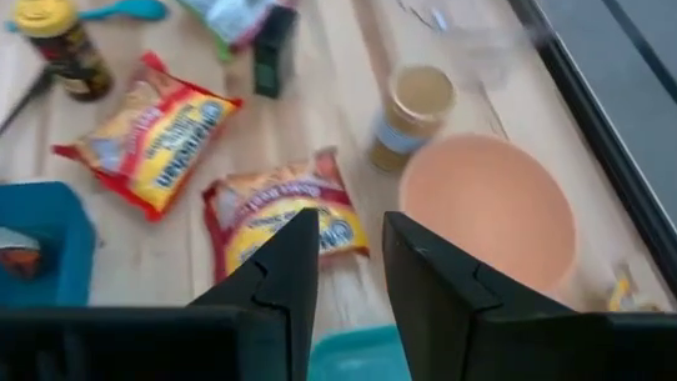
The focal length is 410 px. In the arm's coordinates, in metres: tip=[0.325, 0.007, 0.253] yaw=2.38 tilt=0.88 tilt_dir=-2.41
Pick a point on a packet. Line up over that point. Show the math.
Packet: at (252, 200)
Where the gripper would land: (299, 335)
Error right in the image: about -0.045 m
Error up in the image: about 0.099 m
Image right, in the arm's axes = (cos(yaw), sin(yaw)) = (cos(2.38), sin(2.38)) = (-0.724, 0.690)
Image up, in the arm's axes = (-sin(yaw), cos(yaw)) = (-0.690, -0.724)
Move = error right * image right + error up * image up = -0.045 * (-0.724, 0.690) + 0.099 * (-0.690, -0.724) = (-0.036, -0.103) m
Target = tip + move = (0.325, 0.007) + (-0.036, -0.103) = (0.289, -0.096) m
Length of the move = sqrt((-0.036)^2 + (-0.103)^2) = 0.109 m
Lined up already (within 0.02 m)? 0.109 >= 0.02, so no
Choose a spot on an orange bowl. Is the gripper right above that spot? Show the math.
Orange bowl: at (480, 192)
Where the gripper would land: (299, 335)
Error right in the image: about 0.172 m
Error up in the image: about 0.128 m
Image right, in the arm's axes = (cos(yaw), sin(yaw)) = (cos(2.38), sin(2.38)) = (-0.724, 0.690)
Image up, in the arm's axes = (-sin(yaw), cos(yaw)) = (-0.690, -0.724)
Move = error right * image right + error up * image up = 0.172 * (-0.724, 0.690) + 0.128 * (-0.690, -0.724) = (-0.213, 0.026) m
Target = tip + move = (0.325, 0.007) + (-0.213, 0.026) = (0.112, 0.033) m
Length of the move = sqrt((-0.213)^2 + 0.026^2) = 0.215 m
Lined up (within 0.02 m)? 0.215 >= 0.02, so no
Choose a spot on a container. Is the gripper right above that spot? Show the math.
Container: at (46, 20)
Where the gripper would land: (299, 335)
Error right in the image: about -0.224 m
Error up in the image: about 0.227 m
Image right, in the arm's axes = (cos(yaw), sin(yaw)) = (cos(2.38), sin(2.38)) = (-0.724, 0.690)
Image up, in the arm's axes = (-sin(yaw), cos(yaw)) = (-0.690, -0.724)
Move = error right * image right + error up * image up = -0.224 * (-0.724, 0.690) + 0.227 * (-0.690, -0.724) = (0.006, -0.319) m
Target = tip + move = (0.325, 0.007) + (0.006, -0.319) = (0.331, -0.312) m
Length of the move = sqrt(0.006^2 + (-0.319)^2) = 0.319 m
Lined up (within 0.02 m)? 0.319 >= 0.02, so no
